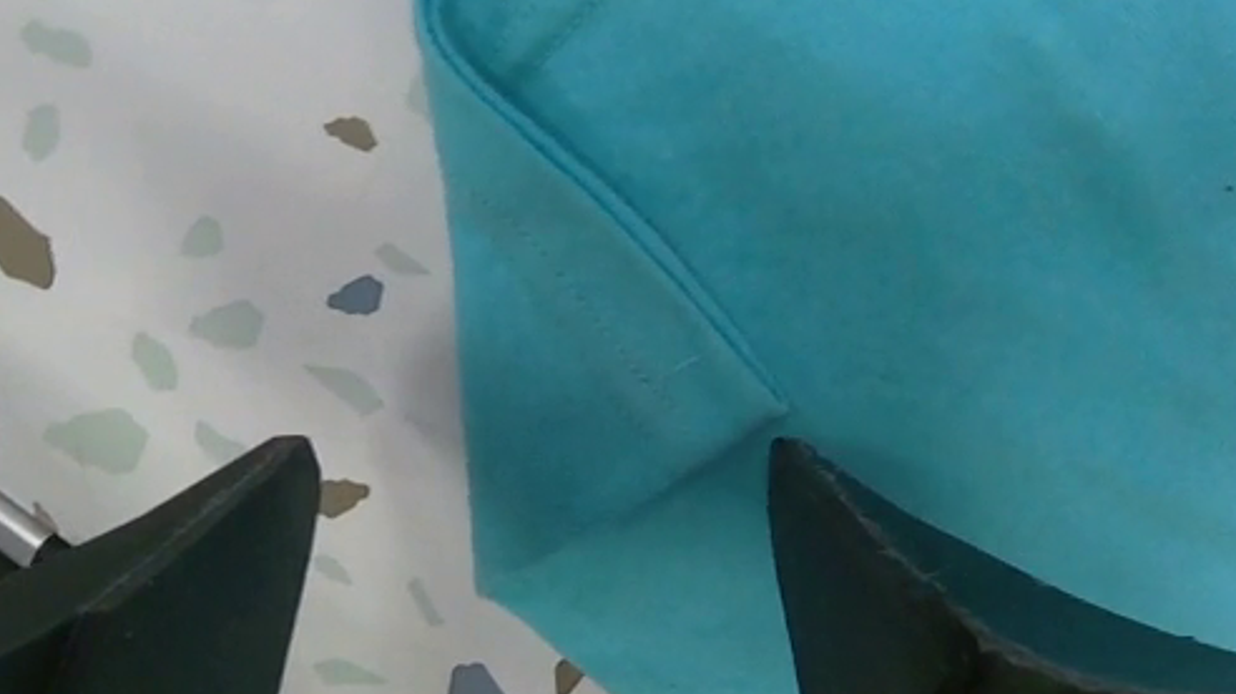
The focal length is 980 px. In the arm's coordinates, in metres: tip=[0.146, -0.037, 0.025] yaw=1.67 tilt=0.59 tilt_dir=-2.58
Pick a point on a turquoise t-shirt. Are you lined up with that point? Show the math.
Turquoise t-shirt: pixel (903, 49)
Going straight down, the gripper lands at: (564, 425)
Offset right in the image ≈ 0.046 m
Offset up in the image ≈ 0.061 m
Image right, in the arm's axes = (cos(yaw), sin(yaw)) = (cos(1.67), sin(1.67)) = (-0.099, 0.995)
Image up, in the arm's axes = (-sin(yaw), cos(yaw)) = (-0.995, -0.099)
Move = offset right × image right + offset up × image up = 0.046 × (-0.099, 0.995) + 0.061 × (-0.995, -0.099) = (-0.065, 0.040) m
Goal = tip + move = (0.146, -0.037) + (-0.065, 0.040) = (0.081, 0.003) m
Length of the move = √((-0.065)² + 0.040²) = 0.076 m
Lined up (within 0.02 m)? 0.076 ≥ 0.02, so no
